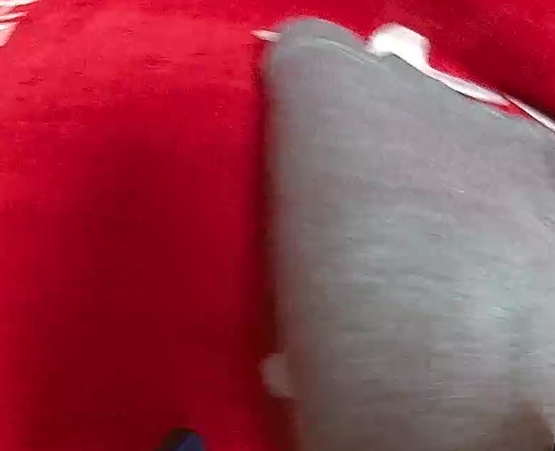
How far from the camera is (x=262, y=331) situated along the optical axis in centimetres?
14.2

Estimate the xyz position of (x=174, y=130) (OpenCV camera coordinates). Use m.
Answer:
(-0.045, -0.041, 0.178)

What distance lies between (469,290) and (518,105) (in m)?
0.217

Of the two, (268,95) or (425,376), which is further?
(268,95)

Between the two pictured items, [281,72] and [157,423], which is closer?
[157,423]

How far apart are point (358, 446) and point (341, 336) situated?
3.1 cm

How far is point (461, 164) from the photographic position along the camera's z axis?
0.538 feet

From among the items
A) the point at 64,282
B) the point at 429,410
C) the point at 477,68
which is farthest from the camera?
the point at 477,68

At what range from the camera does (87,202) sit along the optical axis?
152mm

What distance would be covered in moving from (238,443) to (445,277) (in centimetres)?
8.3

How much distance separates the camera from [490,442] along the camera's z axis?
0.332 ft

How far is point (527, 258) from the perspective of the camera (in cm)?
14.4

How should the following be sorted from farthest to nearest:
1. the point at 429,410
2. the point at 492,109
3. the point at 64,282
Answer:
the point at 492,109 > the point at 64,282 > the point at 429,410

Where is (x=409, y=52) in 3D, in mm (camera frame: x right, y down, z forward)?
(79, -116, 259)

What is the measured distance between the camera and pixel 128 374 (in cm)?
12.4

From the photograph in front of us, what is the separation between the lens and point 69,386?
117 mm

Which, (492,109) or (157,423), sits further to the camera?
(492,109)

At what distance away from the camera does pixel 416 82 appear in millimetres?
197

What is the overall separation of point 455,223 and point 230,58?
14.0 centimetres

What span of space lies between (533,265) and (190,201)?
0.435ft

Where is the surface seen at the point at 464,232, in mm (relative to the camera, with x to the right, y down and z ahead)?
(64, 1, 140)

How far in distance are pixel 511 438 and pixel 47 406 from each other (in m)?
0.143

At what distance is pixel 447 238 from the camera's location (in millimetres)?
137
